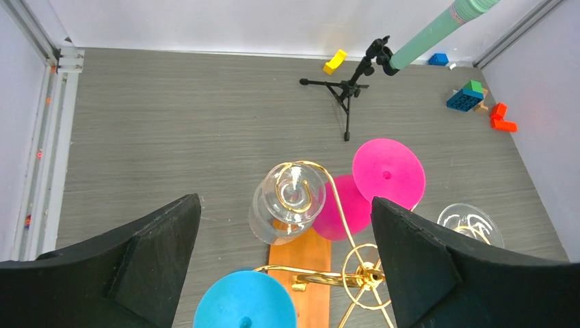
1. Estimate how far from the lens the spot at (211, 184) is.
about 23.4 in
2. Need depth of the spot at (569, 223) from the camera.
about 28.8 in
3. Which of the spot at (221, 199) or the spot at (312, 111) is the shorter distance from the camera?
the spot at (221, 199)
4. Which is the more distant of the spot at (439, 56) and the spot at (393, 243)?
the spot at (439, 56)
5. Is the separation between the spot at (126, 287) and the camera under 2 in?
no
